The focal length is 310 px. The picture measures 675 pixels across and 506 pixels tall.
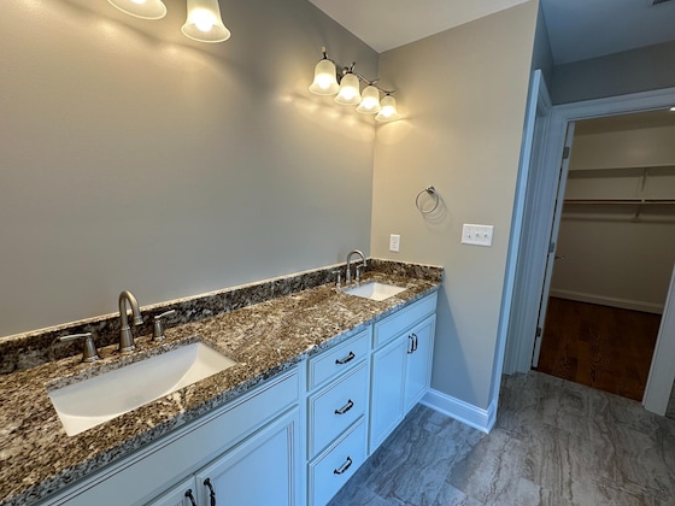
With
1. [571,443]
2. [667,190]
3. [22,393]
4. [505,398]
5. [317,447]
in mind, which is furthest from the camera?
[667,190]

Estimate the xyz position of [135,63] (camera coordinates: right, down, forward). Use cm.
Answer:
(-72, -67, 107)

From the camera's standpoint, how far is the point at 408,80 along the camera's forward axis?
6.83 ft

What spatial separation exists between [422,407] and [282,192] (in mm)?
1786

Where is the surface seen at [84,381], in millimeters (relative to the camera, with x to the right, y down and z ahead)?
(-781, 397, 882)

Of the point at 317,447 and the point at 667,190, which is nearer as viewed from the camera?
the point at 317,447

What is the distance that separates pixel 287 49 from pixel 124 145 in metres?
0.97

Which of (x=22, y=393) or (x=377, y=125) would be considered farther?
(x=377, y=125)

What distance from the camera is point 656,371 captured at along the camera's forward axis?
2.20 m

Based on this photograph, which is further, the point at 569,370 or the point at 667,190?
the point at 667,190

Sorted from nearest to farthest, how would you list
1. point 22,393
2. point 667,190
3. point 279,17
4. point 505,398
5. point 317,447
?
point 22,393, point 317,447, point 279,17, point 505,398, point 667,190

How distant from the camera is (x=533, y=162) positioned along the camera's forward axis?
238 centimetres

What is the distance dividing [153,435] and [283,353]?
1.44 feet

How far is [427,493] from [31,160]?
6.92 feet

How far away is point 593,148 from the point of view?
164 inches

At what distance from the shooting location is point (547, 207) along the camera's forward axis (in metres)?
2.43

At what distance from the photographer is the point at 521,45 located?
170cm

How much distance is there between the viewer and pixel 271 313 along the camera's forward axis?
56.0 inches

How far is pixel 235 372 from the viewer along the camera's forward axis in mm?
898

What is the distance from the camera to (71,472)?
1.78 ft

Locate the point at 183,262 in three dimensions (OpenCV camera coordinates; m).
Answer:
(-0.66, 0.04, 1.26)

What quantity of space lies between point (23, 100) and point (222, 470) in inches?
48.0

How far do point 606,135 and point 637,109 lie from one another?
2.34 meters
